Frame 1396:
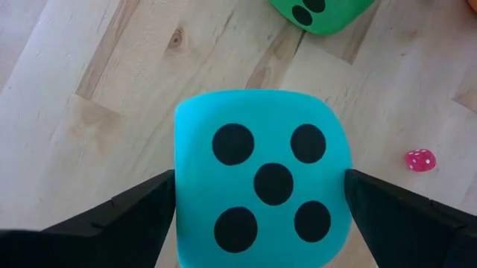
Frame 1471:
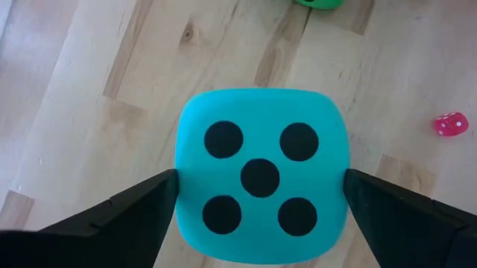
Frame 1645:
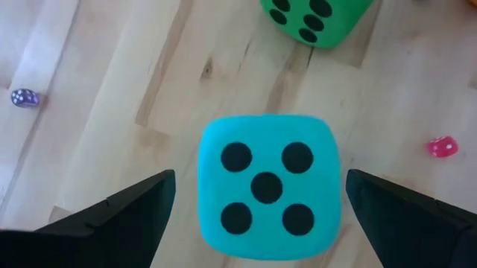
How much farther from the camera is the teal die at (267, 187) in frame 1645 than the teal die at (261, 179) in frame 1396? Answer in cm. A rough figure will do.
3 cm
